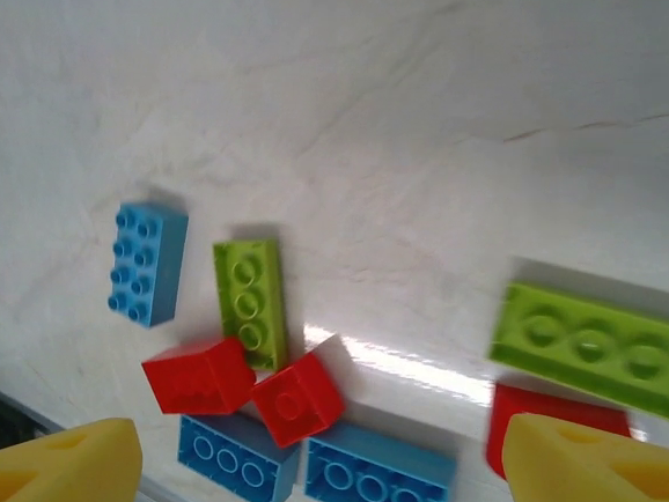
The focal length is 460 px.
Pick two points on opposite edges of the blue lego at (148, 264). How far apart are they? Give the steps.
Physical size ≈ 3.6 cm
Endpoints: (115, 260), (179, 269)
Apparent size = √((179 - 115)² + (269 - 260)²) = 65 px
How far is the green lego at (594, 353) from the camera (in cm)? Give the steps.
Physical size ≈ 3.1 cm
Endpoints: (584, 390), (609, 307)
Apparent size = √((609 - 584)² + (390 - 307)²) = 87 px
Depth = focal length × physical size / apparent size = 460 × 3.1 / 87 = 16.4 cm
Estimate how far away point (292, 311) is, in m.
0.225
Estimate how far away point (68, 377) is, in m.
0.325
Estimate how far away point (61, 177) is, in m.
0.290
